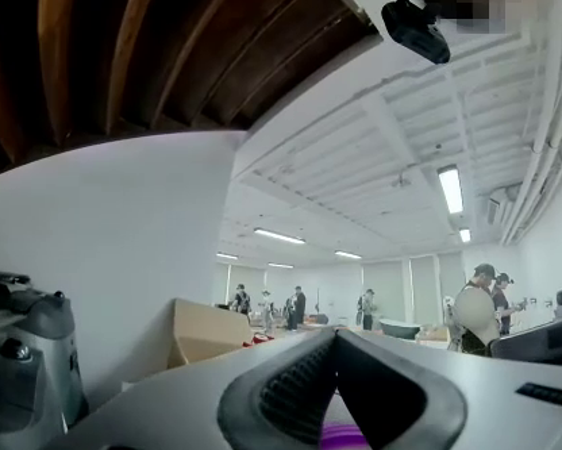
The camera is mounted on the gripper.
[request] Distance between the surface at column 177, row 66 and the surface at column 187, row 304 please
Roughly is fine.
[reply] around 4 ft
[request] Along the viewing direction, how far away is the surface at column 176, row 242? Roughly is fine.
[reply] around 4 ft
[request] What's the distance to the surface at column 177, row 66 from the camera position? Roughly is fine.
[reply] around 3 ft
[request] What's the distance to the surface at column 364, row 219 from the camera position? Roughly is fine.
[reply] around 11 ft
[request] Relative to the camera, is the surface at column 187, row 304 nearer than the surface at column 354, row 206?
[reply] yes
[request] Camera-to-surface at column 373, row 111 range? Roughly is fine.
[reply] around 4 ft
[request] How far is the surface at column 170, row 177 from me, looking through this camera? Roughly is fine.
[reply] around 4 ft
[request] how far is the surface at column 364, row 219 from the surface at column 373, row 111 in real life
Roughly is fine.
[reply] around 8 ft
